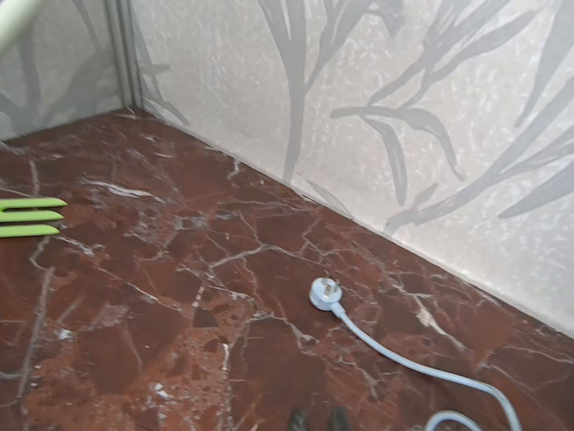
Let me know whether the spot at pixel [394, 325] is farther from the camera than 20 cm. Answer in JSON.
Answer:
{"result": true}
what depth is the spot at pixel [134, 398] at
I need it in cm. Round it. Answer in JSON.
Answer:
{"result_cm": 30}
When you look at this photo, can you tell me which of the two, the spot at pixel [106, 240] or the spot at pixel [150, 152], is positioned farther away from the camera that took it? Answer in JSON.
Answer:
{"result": "spot at pixel [150, 152]"}
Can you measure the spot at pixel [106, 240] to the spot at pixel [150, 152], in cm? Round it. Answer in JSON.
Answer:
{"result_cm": 21}
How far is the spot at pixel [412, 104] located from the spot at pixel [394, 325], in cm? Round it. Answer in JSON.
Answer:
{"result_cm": 28}
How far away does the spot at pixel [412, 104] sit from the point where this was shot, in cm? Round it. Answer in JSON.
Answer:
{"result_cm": 44}
